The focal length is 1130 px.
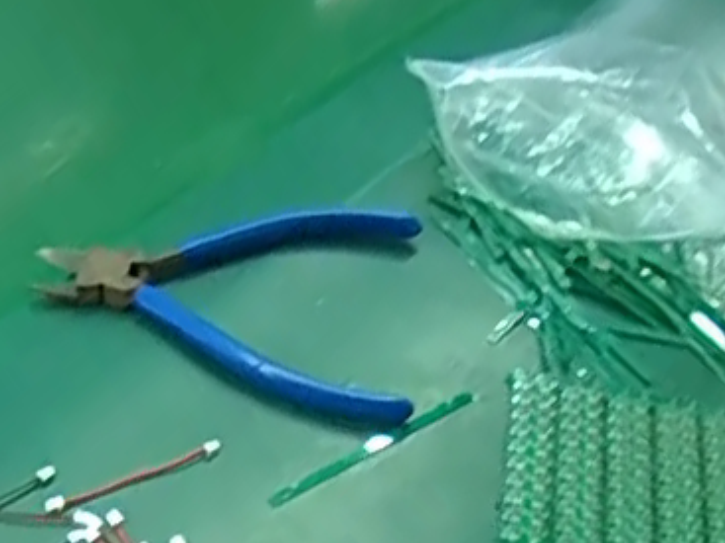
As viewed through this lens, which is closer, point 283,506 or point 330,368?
point 283,506

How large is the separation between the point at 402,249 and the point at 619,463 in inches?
5.37

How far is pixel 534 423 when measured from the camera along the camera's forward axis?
0.403 metres

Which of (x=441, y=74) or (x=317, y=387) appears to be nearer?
(x=317, y=387)

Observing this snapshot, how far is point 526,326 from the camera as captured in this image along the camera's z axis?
0.446 metres

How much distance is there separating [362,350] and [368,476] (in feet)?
0.199

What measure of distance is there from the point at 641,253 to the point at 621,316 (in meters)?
0.031

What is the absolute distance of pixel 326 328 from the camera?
1.404 ft

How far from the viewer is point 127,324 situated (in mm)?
421

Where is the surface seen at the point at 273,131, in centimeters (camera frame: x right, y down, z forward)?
(-3.9, -6.3, 51.2)

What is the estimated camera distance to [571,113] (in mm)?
517

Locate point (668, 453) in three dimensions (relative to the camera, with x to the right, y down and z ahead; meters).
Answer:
(0.112, 0.066, 0.403)

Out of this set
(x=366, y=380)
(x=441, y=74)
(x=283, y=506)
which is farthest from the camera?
(x=441, y=74)

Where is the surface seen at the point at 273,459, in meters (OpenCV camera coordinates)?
(-0.031, 0.065, 0.388)

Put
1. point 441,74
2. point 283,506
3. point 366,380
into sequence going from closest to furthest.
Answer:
point 283,506, point 366,380, point 441,74

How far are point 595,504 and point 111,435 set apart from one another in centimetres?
17.3

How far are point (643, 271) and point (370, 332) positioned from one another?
12.6 cm

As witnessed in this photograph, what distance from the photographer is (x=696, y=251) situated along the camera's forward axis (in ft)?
1.578

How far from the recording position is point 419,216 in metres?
0.493

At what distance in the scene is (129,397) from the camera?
0.413m

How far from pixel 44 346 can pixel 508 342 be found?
17.4 cm

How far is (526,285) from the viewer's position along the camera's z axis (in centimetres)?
46.2

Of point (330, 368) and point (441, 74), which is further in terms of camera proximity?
point (441, 74)
